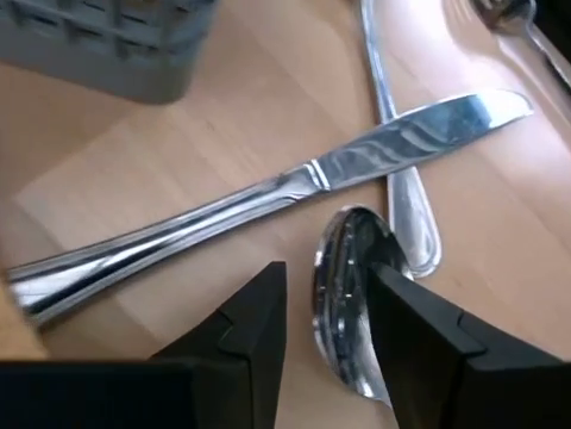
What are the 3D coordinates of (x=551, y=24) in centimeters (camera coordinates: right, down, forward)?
(14.2, -10.2, 20.1)

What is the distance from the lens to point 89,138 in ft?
0.37

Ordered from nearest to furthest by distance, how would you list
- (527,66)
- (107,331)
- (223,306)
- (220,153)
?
(223,306)
(107,331)
(220,153)
(527,66)

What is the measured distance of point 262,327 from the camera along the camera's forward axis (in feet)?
0.22

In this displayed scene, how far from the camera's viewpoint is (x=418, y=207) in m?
0.14

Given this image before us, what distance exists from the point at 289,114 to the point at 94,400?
0.12m

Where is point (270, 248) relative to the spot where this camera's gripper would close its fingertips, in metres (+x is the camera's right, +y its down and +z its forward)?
(-0.018, -0.007, 0.015)

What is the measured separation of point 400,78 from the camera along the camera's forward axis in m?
0.16

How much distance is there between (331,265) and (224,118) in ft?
0.20

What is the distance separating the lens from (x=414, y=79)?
0.16m

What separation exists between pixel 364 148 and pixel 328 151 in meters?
0.01

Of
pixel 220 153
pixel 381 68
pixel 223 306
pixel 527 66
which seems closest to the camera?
pixel 223 306

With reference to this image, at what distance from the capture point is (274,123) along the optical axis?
0.445ft

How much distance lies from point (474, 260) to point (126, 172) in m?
0.13

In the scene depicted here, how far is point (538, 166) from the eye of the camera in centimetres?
17.7

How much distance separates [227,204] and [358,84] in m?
0.08

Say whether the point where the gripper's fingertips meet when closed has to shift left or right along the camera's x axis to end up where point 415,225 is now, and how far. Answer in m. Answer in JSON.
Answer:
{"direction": "right", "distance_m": 0.035}

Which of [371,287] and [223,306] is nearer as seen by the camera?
[223,306]

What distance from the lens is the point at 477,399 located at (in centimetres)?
5.5

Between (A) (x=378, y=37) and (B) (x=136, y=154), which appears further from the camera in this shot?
(A) (x=378, y=37)

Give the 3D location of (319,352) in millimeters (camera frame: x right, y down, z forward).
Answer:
(11, 43, 120)

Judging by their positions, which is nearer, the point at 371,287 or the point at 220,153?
the point at 371,287

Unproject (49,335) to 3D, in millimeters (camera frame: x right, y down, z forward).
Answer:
(-60, 31, 99)

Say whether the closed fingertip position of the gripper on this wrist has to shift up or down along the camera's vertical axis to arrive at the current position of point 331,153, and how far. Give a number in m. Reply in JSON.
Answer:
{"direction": "up", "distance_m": 0.039}

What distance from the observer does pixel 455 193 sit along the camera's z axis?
15.5 centimetres

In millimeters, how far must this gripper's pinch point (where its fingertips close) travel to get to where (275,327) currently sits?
36
